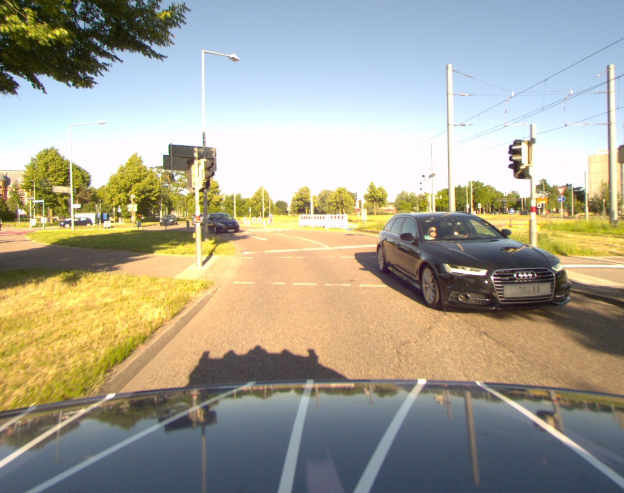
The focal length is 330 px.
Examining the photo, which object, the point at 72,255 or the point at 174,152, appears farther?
the point at 174,152

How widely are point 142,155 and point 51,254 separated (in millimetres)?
49460

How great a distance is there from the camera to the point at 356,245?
48.4ft

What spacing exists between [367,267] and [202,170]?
212 inches

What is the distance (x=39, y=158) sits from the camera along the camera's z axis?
48.7 m

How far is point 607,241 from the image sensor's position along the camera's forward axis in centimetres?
1457

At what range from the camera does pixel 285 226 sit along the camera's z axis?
30375 millimetres

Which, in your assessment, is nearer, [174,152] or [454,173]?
[174,152]

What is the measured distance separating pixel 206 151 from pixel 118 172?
156 feet

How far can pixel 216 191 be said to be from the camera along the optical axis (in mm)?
74996

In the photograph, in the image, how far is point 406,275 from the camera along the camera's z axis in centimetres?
618

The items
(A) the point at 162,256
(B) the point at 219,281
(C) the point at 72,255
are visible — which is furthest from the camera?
(C) the point at 72,255

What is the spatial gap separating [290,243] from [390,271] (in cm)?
934

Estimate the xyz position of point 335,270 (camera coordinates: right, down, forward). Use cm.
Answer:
(65, 63, 913)

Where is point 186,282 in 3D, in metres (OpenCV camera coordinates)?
(-2.87, 0.80, 7.65)

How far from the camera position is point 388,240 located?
6.92 m

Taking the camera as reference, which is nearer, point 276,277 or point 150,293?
point 150,293

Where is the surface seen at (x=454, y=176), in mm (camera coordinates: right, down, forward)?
(7205, -3560, 16486)

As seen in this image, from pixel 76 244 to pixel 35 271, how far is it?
8380mm

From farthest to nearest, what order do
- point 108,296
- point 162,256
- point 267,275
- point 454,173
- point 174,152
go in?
1. point 454,173
2. point 174,152
3. point 162,256
4. point 267,275
5. point 108,296

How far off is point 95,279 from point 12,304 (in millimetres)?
2384

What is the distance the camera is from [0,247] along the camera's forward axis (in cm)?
1683

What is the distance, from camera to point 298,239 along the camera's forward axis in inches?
733
